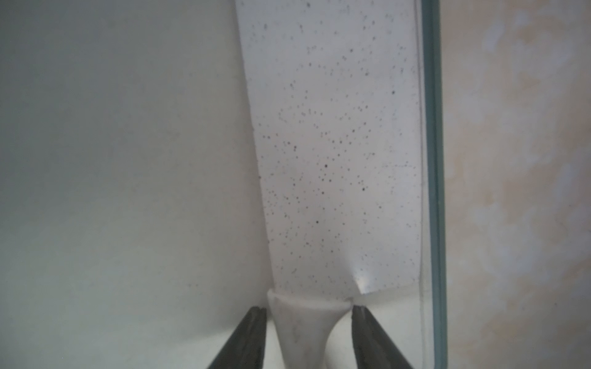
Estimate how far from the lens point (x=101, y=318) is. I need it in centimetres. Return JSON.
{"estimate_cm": 8.9}
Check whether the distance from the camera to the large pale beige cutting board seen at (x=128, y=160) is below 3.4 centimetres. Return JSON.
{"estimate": false}
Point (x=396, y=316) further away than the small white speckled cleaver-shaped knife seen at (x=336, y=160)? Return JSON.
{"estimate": true}
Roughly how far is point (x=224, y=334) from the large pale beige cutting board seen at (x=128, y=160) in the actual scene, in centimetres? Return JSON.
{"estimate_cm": 8.2}
